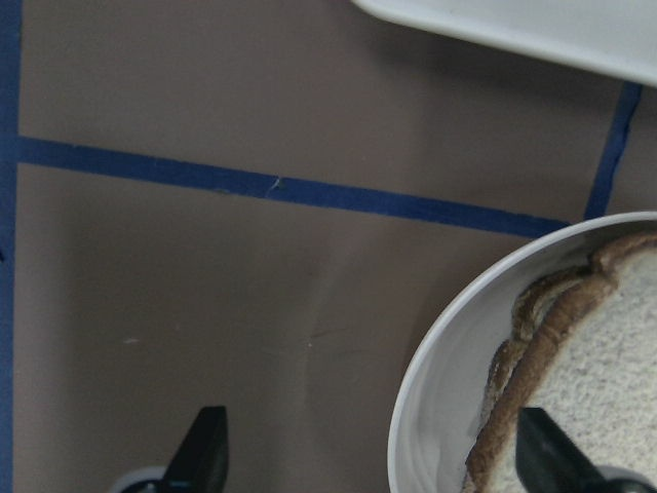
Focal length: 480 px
how far should the hand go to the side and up or down to be in front of the plate at (434, 423)
Measure in inches. Return JSON. Positive means right and up. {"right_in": 1.4, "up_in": -1.2}
Where does the bread at (582, 343) sit relative to the end effector, in its frame, along all three axes, in inches? Return JSON. Positive means right and up and forward. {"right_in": 3.6, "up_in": 0.6, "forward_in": 1.5}
